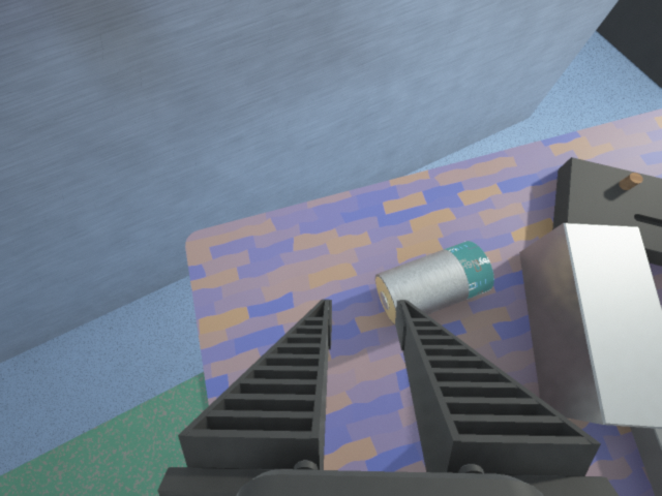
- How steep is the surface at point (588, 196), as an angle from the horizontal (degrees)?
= 0
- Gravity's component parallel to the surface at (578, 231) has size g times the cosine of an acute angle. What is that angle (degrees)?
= 90
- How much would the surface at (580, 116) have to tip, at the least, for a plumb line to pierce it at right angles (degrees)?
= 0
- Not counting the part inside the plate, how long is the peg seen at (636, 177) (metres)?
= 0.009
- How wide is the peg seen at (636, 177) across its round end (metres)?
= 0.008
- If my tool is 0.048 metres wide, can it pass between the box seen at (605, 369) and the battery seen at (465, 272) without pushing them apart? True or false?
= false
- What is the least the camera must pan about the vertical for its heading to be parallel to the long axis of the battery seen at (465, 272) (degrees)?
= 71
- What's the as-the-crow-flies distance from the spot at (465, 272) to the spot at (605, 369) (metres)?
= 0.075
